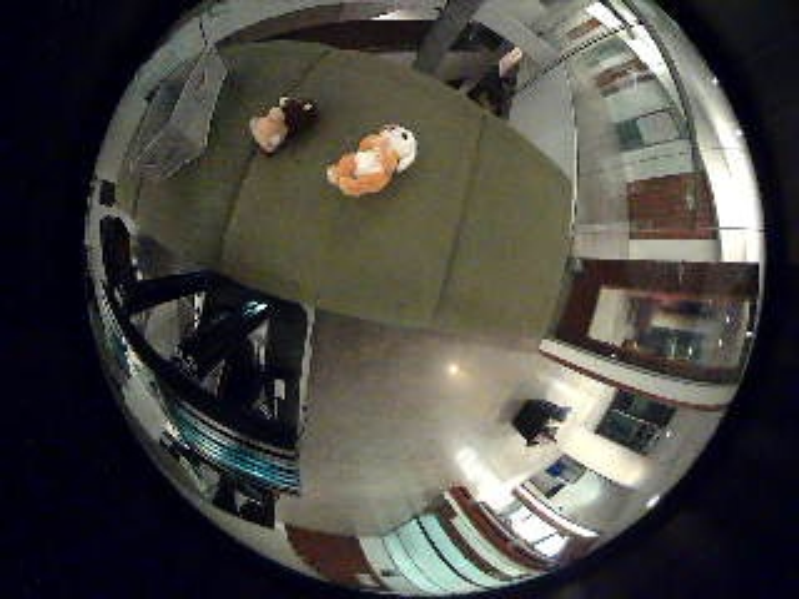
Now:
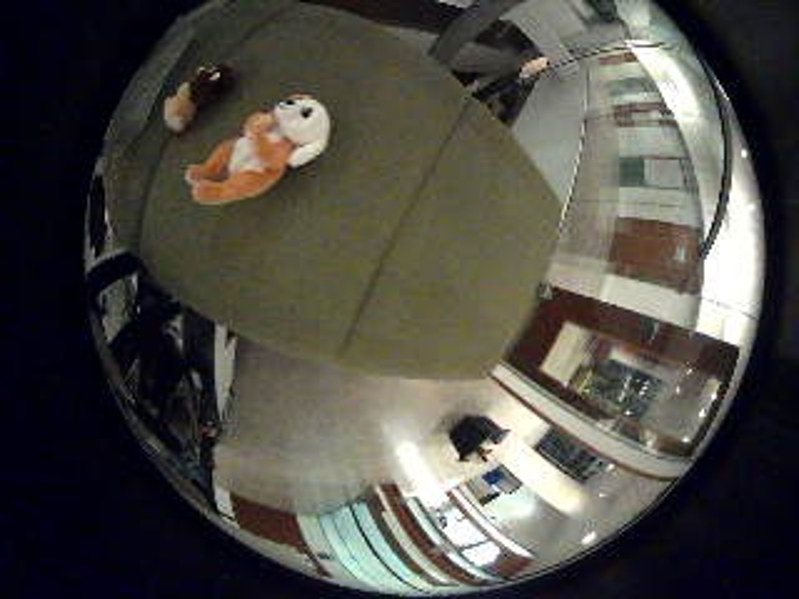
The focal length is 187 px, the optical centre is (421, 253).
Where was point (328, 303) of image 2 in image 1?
[426, 268]
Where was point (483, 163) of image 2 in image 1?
[505, 157]
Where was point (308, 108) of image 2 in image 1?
[403, 132]
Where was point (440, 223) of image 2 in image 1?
[489, 202]
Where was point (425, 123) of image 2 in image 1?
[463, 136]
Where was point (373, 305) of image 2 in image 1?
[457, 267]
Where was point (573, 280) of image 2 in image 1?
[598, 248]
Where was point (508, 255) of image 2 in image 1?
[539, 221]
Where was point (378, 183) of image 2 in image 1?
[445, 180]
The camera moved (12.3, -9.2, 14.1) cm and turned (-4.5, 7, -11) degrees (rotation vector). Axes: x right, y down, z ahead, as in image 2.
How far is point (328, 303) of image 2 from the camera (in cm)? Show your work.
Same point in image 1: (426, 268)
Lens distortion: too large to triangulate
Depth ≈ 31.0 cm
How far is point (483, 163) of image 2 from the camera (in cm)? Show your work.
Same point in image 1: (505, 157)
Lens distortion: too large to triangulate
Depth ≈ 40.9 cm
